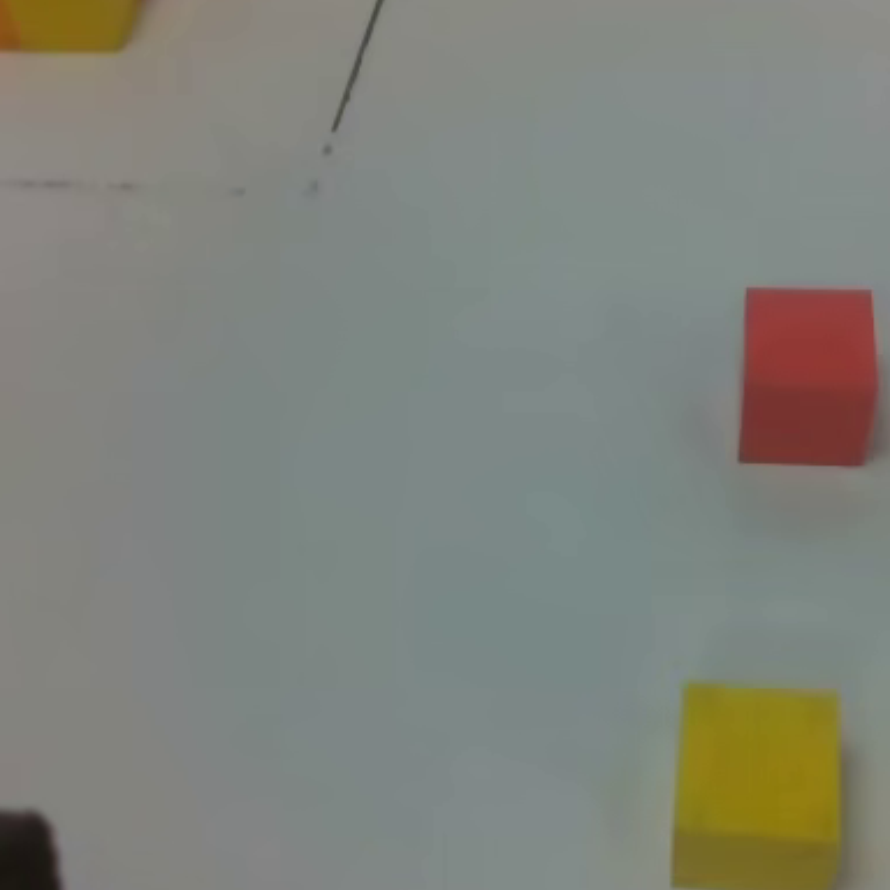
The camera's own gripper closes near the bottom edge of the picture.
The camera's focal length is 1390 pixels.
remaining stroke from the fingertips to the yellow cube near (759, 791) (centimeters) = 19.3
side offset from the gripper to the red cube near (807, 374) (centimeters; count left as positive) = -6.9
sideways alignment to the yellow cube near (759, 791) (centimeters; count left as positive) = -4.2
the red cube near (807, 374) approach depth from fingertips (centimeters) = 31.2
